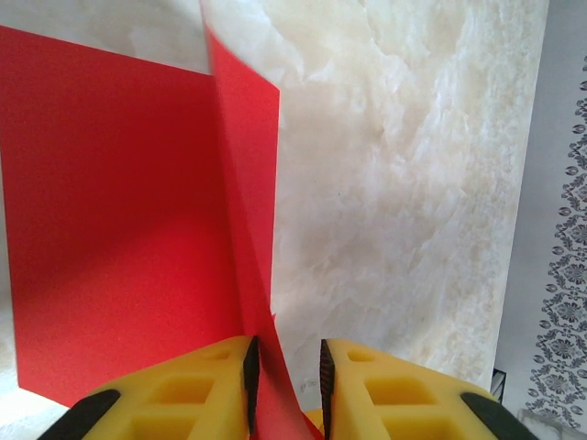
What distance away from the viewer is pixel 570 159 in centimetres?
52.1

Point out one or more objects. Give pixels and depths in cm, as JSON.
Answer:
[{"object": "paper", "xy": [118, 229], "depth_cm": 11.5}]

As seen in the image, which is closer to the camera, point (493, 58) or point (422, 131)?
point (422, 131)

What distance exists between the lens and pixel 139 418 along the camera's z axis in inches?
2.28

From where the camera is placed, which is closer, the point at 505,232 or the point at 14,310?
the point at 14,310

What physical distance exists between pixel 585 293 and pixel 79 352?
649 mm

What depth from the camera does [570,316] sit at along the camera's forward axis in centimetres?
53.5

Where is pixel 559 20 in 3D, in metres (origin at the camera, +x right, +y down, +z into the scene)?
(0.394, -0.294, 0.519)

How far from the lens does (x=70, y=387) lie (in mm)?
113

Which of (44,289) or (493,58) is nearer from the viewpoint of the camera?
(44,289)

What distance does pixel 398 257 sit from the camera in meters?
0.26

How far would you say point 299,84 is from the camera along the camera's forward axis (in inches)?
6.53

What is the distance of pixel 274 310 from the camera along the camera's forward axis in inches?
6.96

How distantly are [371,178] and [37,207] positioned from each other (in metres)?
0.17

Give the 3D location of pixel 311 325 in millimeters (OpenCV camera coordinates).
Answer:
(13, 57, 200)

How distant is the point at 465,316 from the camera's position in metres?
0.40

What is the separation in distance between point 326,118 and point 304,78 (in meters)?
0.03

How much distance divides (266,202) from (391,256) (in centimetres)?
12.8
